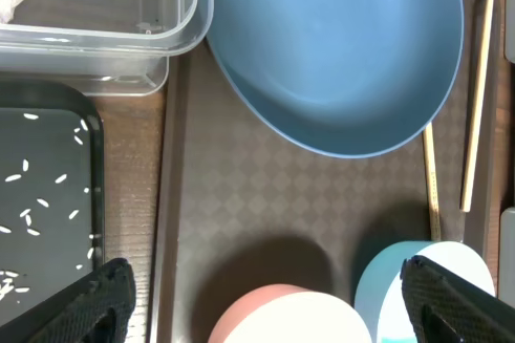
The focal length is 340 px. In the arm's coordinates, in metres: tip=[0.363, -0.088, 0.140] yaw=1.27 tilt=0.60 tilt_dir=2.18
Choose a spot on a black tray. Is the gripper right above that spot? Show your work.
Black tray: pixel (43, 257)
Spot straight below the gripper: (180, 206)
Gap right in the picture ≈ -0.079 m
Gap up in the picture ≈ -0.028 m
Picture right, in the arm's axes = (cos(yaw), sin(yaw)) = (cos(1.27), sin(1.27)) = (0.296, 0.955)
Picture up, in the arm's axes = (-sin(yaw), cos(yaw)) = (-0.955, 0.296)
Move = gap right · picture right + gap up · picture up = -0.079 · (0.296, 0.955) + (-0.028) · (-0.955, 0.296) = (0.003, -0.084) m
Goal = tip + move = (0.363, -0.088) + (0.003, -0.084) = (0.366, -0.172) m
Length of the move = √(0.003² + (-0.084)²) = 0.084 m
Lined up (within 0.02 m)? 0.084 ≥ 0.02, so no
